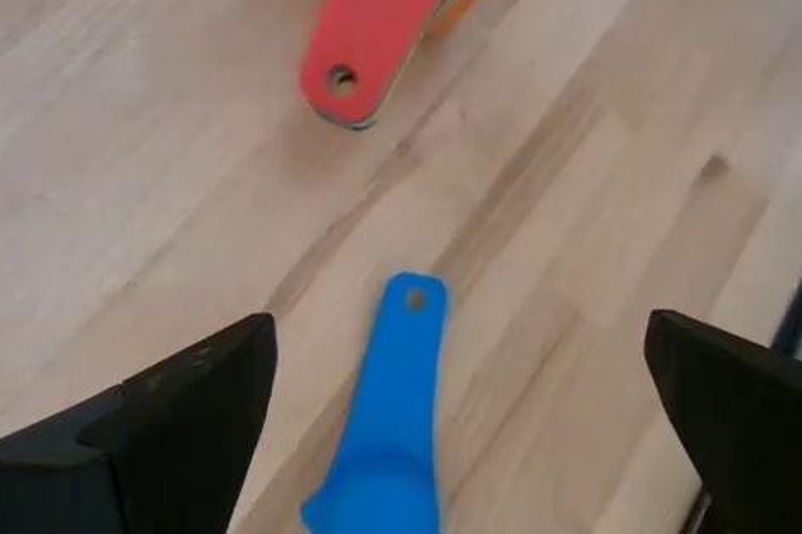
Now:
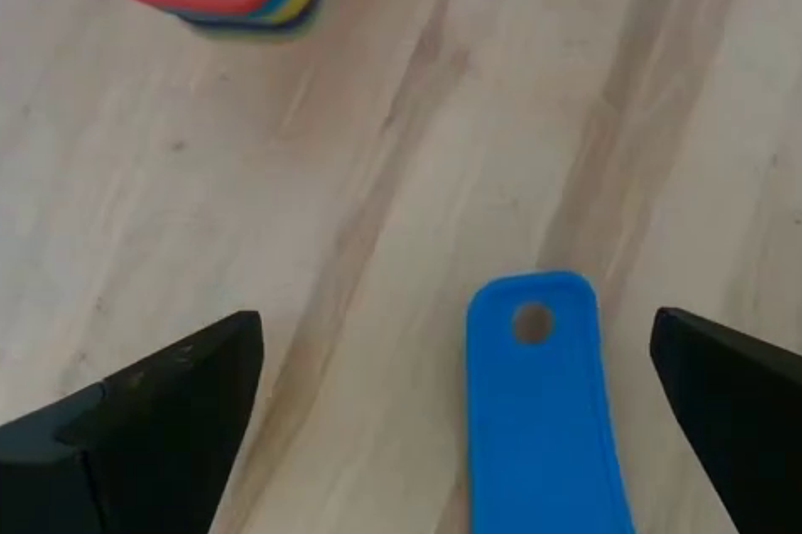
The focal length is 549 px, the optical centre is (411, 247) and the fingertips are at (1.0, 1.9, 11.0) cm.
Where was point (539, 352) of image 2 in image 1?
[415, 315]
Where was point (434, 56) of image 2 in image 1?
[404, 154]
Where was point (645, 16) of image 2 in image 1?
[513, 169]
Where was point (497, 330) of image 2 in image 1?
[398, 298]
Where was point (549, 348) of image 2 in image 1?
[420, 315]
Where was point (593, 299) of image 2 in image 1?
[448, 300]
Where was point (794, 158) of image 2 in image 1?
[562, 263]
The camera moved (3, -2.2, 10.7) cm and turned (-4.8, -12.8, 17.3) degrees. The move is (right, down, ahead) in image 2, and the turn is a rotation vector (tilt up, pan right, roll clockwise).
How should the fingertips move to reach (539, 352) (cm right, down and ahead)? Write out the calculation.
Match in image 1: (415, 315)
Lens distortion: small
Without the rotation = (415, 315) rotated by (4.8, 12.8, -17.3) degrees = (552, 247)
Disparity in y = 247 - 352 = -105 px
Pixels from centre = 247 - 247 = 0 px
Depth = (focal length * move down - pixels from centre * move ahead) / disparity = (549 * (-2.2) - 0 * 10.7) / (-105) = (-1207.8 - 0) / (-105) = -1207.8 / (-105) = 11.5 cm
Right of the camera = (x - centre x) * depth / focal length = (539 - 411) * 11.5 / 549 = 2.7 cm
Down from the camera = (y - centre y) * depth / focal length = (352 - 247) * 11.5 / 549 = 2.2 cm
From the fingertips = (right, down, depth) - fingertips = (2.7, 2.2, 11.5) - (1.0, 1.9, 11.0) = (1.7, 0.3, 0.5) cm
Between the fingers? yes
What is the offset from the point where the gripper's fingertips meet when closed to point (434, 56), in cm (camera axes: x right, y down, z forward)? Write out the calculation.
Match in image 1: (404, 154)
Lens distortion: small
Without the rotation = (404, 154) rotated by (4.8, 12.8, -17.3) degrees = (492, 92)
Disparity in x = 492 - 434 = 58 px
Pixels from centre = 492 - 411 = 81 px
Depth = (focal length * move right - pixels from centre * move ahead) / disparity = (549 * 3 - 81 * 10.7) / 58 = (1647 - 866.7) / 58 = 780.3 / 58 = 13.5 cm
Right of the camera = (x - centre x) * depth / focal length = (434 - 411) * 13.5 / 549 = 0.6 cm
Down from the camera = (y - centre y) * depth / focal length = (56 - 247) * 13.5 / 549 = -4.7 cm
From the fingertips = (right, down, depth) - fingertips = (0.6, -4.7, 13.5) - (1.0, 1.9, 11.0) = (-0.4, -6.6, 2.5) cm
Between the fingers? no
